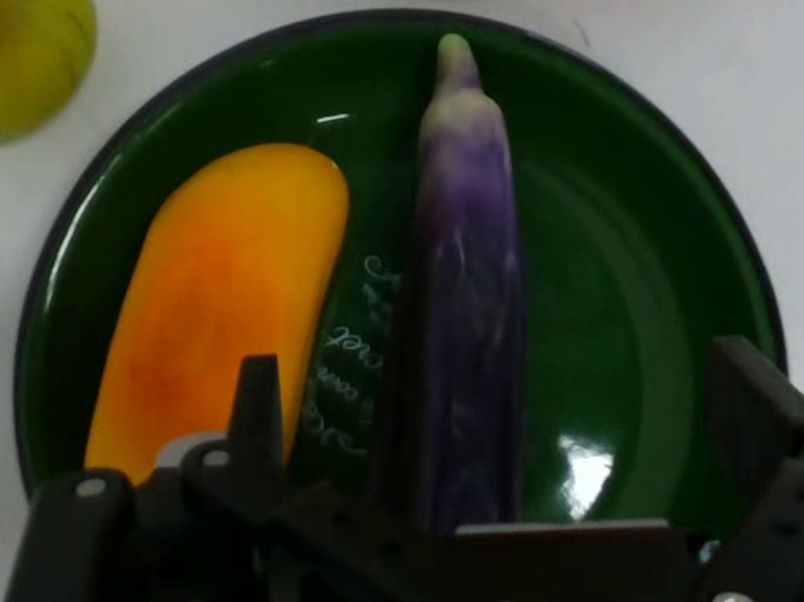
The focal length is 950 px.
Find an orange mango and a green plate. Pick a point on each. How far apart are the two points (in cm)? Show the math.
Orange mango: at (240, 250), depth: about 26.4 cm
Green plate: at (643, 264), depth: about 29.9 cm
Offset across the image: about 12.2 cm
Depth offset = 29.9 - 26.4 = 3.5 cm
Distance = sqrt(offset across the image^2 + depth offset^2) = sqrt(12.2^2 + 3.5^2) = 12.7 cm
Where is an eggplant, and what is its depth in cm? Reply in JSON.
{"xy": [447, 427], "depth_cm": 26.1}
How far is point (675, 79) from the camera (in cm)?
31.8
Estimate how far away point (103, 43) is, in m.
0.33
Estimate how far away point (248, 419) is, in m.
0.15
